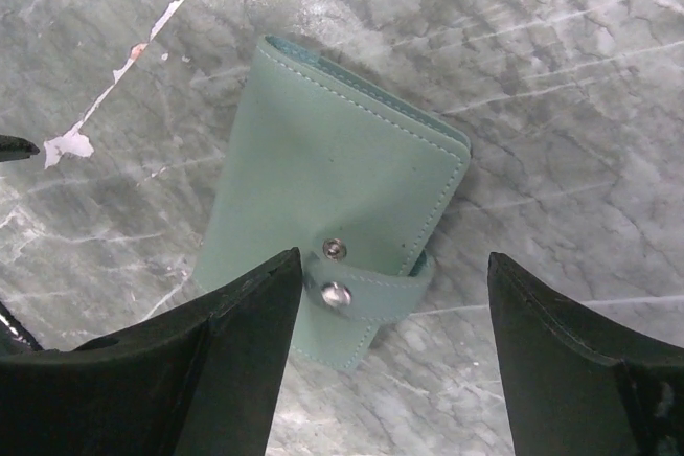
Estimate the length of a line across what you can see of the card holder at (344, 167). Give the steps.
Actual size ~ 7.8 cm
Edge pixels: (220, 175), (426, 240)
Apparent size = sqrt((426 - 220)**2 + (240 - 175)**2) = 216 px
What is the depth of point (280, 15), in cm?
15.0
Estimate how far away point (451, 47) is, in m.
0.14
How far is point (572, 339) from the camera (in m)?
0.07
